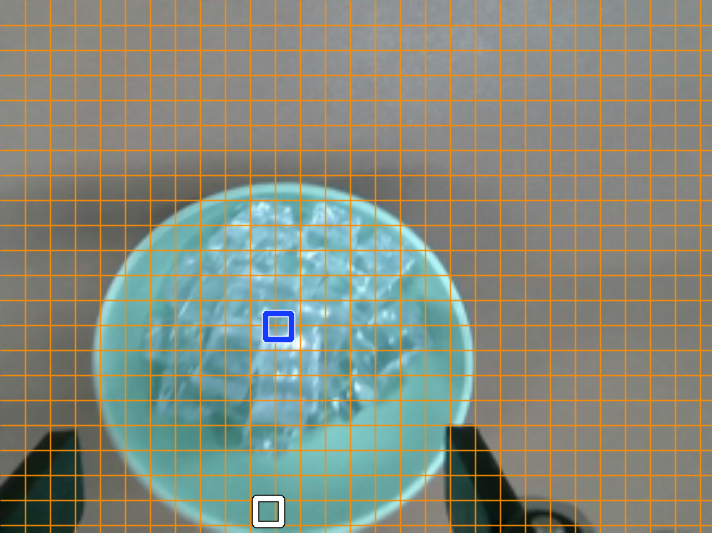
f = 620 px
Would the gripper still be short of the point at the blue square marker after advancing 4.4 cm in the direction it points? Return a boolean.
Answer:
True
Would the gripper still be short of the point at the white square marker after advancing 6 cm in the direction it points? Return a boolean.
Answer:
True
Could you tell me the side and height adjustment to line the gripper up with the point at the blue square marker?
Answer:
Right by 0.1 cm; up by 0.3 cm.
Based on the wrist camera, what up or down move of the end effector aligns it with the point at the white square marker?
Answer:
Down by 6.7 cm.
